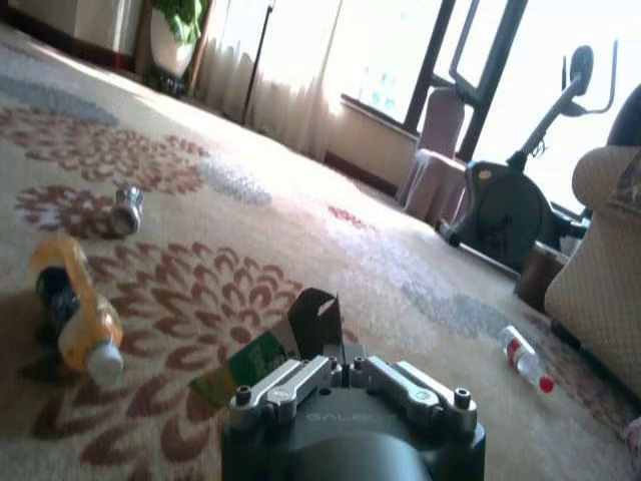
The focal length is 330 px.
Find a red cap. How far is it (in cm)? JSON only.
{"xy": [546, 385], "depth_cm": 85.4}
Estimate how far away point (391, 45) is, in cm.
309.7
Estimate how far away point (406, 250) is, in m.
1.606
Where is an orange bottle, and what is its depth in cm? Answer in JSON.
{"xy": [90, 338], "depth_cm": 37.5}
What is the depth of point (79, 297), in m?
0.400
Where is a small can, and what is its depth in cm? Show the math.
Location: (125, 215)
Endpoints: (124, 237), (128, 185)
Span in the image = sqrt((128 - 124)**2 + (237 - 185)**2) = 52 px
Physical span ~ 10.9 cm
Depth = focal length * physical span / span in the image = 330 * 10.9 / 52 = 69.2 cm
